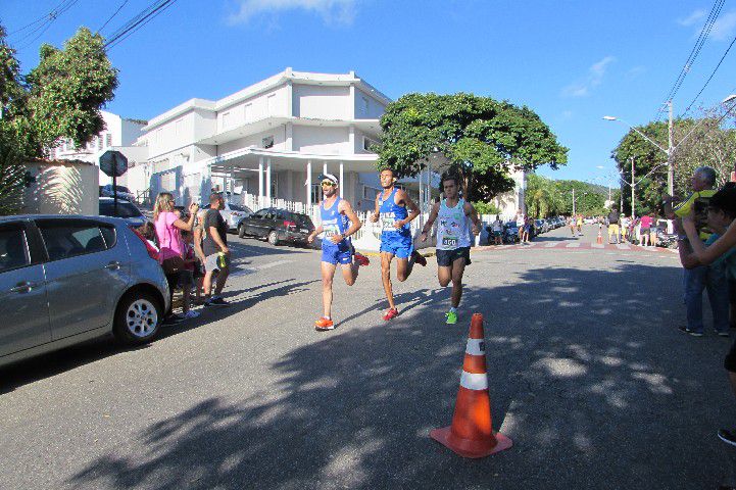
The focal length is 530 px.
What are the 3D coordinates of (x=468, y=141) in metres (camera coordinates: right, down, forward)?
(5.00, -5.18, 26.25)

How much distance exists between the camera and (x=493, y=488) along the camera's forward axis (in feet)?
9.13

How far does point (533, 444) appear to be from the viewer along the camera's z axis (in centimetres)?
328

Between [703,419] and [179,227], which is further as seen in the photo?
[179,227]

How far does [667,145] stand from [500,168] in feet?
87.5

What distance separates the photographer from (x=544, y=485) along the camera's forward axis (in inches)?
111

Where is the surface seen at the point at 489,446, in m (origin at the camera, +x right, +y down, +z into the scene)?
(0.73, 1.22, 3.17)

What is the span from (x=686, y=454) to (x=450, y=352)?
234 cm

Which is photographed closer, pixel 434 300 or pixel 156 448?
pixel 156 448

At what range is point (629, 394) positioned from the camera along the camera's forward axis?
4086mm

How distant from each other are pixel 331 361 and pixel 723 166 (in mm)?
34105

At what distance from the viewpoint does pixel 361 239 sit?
22594 mm

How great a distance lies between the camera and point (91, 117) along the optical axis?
1638 centimetres

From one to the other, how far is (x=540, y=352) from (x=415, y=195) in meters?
36.9

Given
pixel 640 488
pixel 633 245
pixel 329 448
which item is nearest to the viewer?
pixel 640 488

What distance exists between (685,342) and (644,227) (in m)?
22.0

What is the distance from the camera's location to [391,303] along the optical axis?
6891 millimetres

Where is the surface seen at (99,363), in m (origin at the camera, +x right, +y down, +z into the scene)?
(-2.79, 1.24, 5.46)

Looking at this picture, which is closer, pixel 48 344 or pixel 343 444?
pixel 343 444

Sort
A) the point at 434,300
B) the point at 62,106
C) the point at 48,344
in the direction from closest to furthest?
the point at 48,344 → the point at 434,300 → the point at 62,106

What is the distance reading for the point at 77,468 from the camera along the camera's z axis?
10.5 feet

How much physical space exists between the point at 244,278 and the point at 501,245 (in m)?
19.3

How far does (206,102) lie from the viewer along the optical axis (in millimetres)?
38812
